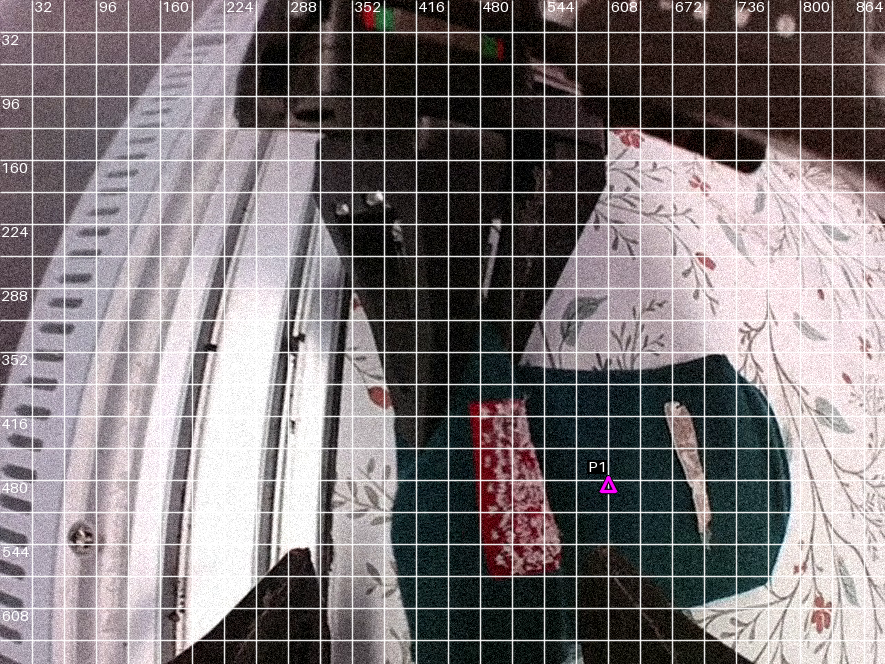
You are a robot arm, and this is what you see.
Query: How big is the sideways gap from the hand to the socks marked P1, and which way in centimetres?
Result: 5.0 right
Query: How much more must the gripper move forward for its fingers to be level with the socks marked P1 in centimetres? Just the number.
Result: 4.1
